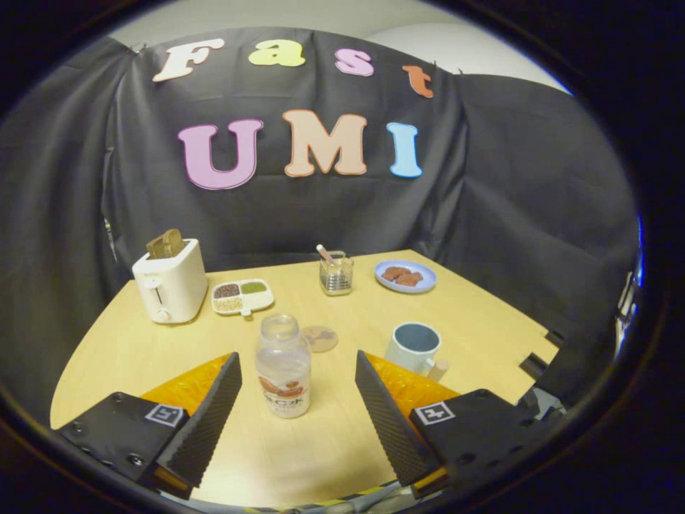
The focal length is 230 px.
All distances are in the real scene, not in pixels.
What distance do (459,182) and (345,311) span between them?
3.469 ft

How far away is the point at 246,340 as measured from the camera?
0.400 meters

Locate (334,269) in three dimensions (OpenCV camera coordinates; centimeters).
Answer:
(-2.0, 3.6, 59.3)

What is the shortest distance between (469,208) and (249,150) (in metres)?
1.102

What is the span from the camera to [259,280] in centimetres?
62.9

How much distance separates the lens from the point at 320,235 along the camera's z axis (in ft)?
3.031

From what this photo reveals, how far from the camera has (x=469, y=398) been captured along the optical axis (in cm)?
7.0

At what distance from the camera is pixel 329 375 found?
33.5cm

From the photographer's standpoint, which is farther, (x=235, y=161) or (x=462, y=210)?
(x=462, y=210)

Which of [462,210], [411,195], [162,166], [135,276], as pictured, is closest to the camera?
[135,276]

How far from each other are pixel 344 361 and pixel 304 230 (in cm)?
63.3

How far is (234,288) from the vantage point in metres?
0.573

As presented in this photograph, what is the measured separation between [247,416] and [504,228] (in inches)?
49.73

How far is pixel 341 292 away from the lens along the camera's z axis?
23.85 inches

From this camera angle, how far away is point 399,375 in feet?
0.365

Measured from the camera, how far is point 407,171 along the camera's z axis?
966 millimetres

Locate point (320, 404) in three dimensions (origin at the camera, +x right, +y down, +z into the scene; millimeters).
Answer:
(-23, 246, 277)

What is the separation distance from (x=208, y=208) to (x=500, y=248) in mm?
1316

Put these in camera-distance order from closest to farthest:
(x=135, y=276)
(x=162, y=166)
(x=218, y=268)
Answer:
(x=135, y=276)
(x=162, y=166)
(x=218, y=268)

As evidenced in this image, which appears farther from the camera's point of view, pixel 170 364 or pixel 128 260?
pixel 128 260

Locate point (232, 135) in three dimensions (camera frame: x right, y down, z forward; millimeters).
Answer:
(-365, -503, 652)

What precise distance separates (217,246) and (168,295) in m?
0.438

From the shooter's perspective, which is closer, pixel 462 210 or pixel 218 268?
pixel 218 268
